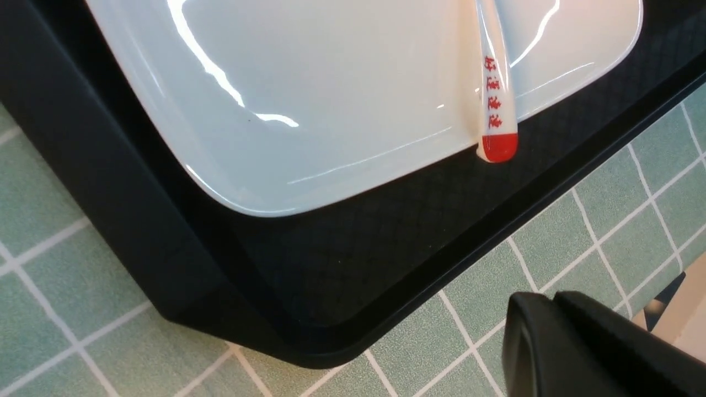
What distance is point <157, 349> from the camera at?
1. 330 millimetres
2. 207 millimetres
2
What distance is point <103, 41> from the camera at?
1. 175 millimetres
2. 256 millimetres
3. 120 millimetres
1
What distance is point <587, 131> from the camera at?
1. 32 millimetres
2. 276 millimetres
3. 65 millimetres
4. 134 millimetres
2
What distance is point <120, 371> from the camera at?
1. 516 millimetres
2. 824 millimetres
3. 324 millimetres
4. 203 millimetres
4
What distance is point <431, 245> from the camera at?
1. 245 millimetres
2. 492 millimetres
1
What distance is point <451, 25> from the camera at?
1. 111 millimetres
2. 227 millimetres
2
